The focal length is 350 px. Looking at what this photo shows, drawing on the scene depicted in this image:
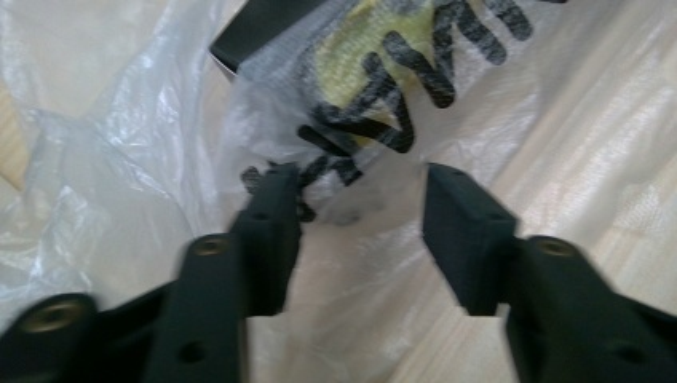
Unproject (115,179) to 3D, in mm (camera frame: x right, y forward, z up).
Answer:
(-103, 160, 6)

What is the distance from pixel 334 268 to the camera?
0.457 feet

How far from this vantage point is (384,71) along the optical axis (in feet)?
0.356

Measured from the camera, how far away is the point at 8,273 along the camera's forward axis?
0.144 meters

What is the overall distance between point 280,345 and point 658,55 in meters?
0.198

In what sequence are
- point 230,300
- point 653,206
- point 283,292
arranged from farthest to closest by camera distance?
point 653,206
point 283,292
point 230,300

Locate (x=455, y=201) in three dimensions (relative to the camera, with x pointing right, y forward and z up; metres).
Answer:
(0.029, 0.086, -0.002)

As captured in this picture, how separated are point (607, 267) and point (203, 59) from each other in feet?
0.638

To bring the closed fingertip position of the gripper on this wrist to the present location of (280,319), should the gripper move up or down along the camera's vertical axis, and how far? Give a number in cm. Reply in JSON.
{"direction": "down", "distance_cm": 4.3}

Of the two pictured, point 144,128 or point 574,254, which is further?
point 144,128

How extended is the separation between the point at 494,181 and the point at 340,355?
0.301 feet

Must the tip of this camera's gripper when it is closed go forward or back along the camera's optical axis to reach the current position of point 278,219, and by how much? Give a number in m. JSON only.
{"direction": "back", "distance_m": 0.030}

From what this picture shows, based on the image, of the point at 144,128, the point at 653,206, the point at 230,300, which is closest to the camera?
the point at 230,300

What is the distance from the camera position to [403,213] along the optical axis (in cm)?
13.3

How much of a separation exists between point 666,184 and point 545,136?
4.7 cm

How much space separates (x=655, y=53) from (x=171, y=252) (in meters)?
0.222

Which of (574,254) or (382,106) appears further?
(382,106)

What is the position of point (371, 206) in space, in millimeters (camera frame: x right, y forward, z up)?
(12, 133, -6)

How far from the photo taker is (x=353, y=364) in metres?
0.130

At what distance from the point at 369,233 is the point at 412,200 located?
0.021m

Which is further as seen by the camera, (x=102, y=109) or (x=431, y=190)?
(x=102, y=109)

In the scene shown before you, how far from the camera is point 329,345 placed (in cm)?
13.3

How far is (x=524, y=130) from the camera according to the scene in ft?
0.475

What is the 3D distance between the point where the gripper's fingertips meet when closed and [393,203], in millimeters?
24

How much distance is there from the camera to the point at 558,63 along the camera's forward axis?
0.492ft

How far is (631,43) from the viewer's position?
0.488 feet

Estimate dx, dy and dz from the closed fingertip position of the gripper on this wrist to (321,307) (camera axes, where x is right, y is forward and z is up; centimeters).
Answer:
(-1.6, 2.3, -3.8)
